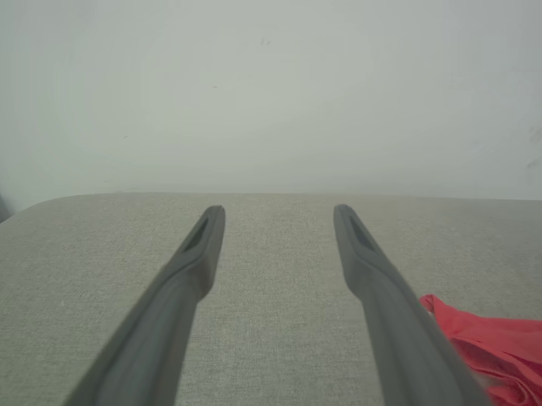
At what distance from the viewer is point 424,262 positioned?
325 millimetres

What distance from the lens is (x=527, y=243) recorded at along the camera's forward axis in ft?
1.200

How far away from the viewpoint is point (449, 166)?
68.8 centimetres

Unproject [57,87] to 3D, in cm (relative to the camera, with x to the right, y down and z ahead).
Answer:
(-45.7, -24.8, 59.6)

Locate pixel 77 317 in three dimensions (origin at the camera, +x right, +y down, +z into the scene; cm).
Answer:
(-17.4, 10.4, 25.7)

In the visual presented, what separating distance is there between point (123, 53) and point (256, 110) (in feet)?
0.961

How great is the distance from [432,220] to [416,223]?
3.4 cm

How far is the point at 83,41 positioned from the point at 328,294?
2.186ft

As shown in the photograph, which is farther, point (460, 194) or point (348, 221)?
point (460, 194)

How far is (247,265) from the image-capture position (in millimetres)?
318

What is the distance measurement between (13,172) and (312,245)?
2.535ft

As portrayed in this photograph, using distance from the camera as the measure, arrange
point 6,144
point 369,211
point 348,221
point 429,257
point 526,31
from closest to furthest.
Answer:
point 348,221 → point 429,257 → point 369,211 → point 526,31 → point 6,144

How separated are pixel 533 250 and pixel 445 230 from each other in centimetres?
11.8

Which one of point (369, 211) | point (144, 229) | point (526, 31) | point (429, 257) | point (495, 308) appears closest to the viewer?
point (495, 308)

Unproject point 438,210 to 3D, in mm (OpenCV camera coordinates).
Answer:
(286, 13, 450)

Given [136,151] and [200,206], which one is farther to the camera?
[136,151]

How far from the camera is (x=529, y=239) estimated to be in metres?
0.374

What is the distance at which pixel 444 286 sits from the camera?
29.0cm

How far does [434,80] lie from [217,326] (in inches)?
26.43

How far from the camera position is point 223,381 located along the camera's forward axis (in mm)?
210

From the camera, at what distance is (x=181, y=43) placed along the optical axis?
0.559 meters

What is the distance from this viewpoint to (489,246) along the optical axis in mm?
357

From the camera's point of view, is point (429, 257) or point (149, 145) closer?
point (429, 257)
